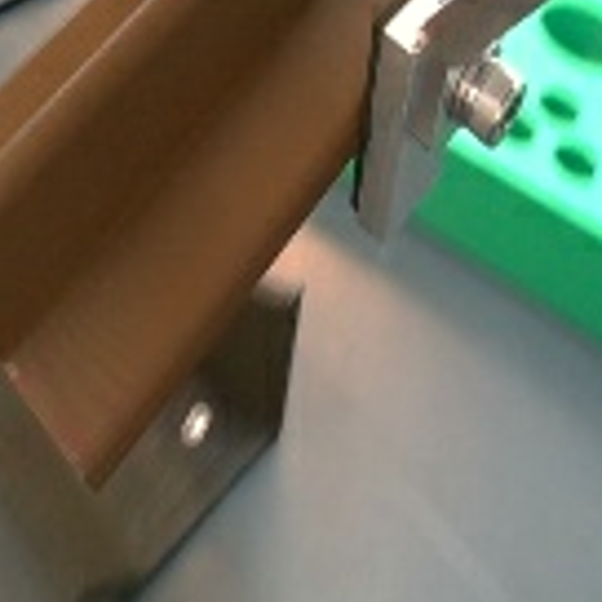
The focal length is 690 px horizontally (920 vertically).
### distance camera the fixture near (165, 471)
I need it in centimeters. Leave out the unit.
28.8

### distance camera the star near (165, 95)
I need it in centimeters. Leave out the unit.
12.6

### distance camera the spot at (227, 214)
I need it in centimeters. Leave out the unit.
13.1

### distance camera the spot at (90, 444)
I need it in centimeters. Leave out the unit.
11.7

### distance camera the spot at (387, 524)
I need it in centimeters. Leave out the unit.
29.9

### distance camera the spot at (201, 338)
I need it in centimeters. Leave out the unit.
12.7

